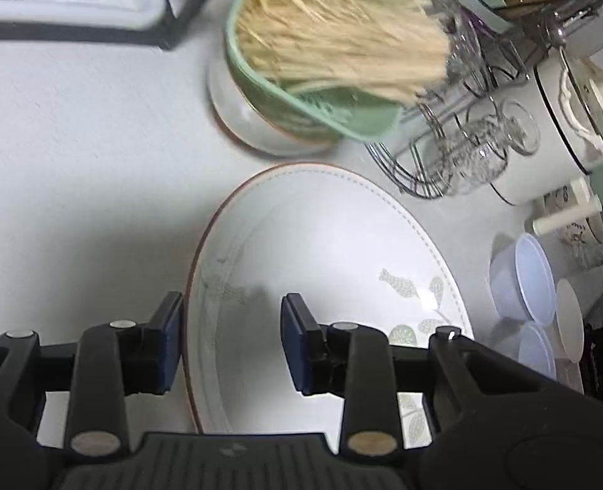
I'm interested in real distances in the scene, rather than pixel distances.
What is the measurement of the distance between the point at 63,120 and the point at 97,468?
0.872 feet

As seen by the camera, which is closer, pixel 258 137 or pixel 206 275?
pixel 206 275

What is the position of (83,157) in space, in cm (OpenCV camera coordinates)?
(-13.5, -5.3, 26.6)

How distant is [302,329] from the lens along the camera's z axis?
124mm

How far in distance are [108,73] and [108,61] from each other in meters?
0.01

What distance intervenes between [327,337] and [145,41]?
11.47 inches

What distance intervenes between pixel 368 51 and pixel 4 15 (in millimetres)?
239

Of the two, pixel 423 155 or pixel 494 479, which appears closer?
pixel 494 479

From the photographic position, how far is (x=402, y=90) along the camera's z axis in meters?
0.30

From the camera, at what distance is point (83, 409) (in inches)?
2.68

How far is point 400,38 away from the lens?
275 millimetres

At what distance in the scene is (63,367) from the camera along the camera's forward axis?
0.09 meters

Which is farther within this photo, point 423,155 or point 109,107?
point 423,155

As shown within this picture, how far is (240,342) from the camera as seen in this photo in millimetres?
175

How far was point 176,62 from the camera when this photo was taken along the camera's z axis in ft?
1.10

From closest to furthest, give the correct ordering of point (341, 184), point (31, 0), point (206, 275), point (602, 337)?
1. point (206, 275)
2. point (341, 184)
3. point (31, 0)
4. point (602, 337)

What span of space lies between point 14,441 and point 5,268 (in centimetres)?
20.1

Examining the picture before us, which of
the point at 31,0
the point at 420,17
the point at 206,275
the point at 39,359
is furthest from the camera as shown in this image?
the point at 420,17

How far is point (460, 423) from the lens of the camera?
0.07m

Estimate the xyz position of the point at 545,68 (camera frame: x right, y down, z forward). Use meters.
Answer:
(0.333, -0.221, 0.534)

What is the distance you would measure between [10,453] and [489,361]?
89mm

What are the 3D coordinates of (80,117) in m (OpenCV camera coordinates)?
(-0.141, -0.081, 0.271)

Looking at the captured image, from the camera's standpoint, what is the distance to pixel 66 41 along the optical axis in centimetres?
27.6
